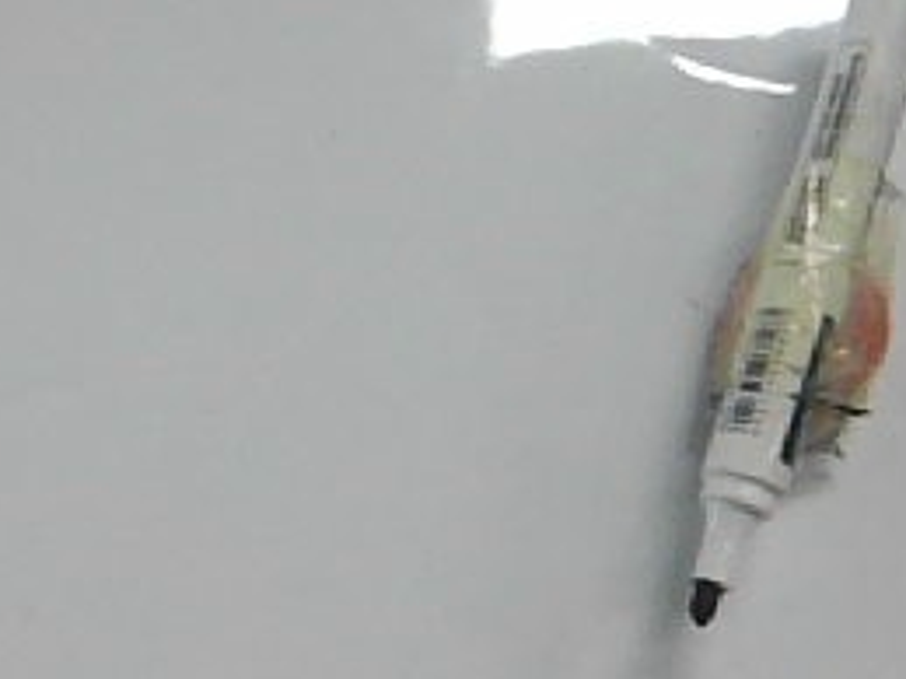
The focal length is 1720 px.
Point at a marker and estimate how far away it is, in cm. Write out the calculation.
Location: (809, 257)
Opposite edges: (758, 252), (855, 282)
Apparent size = sqrt((855 - 758)**2 + (282 - 252)**2) = 102 px
Real size ~ 1.7 cm
Distance = focal length * real size / apparent size = 1720 * 1.7 / 102 = 28.7 cm
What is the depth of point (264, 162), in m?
0.343
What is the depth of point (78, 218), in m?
0.343
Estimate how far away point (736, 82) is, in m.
0.339
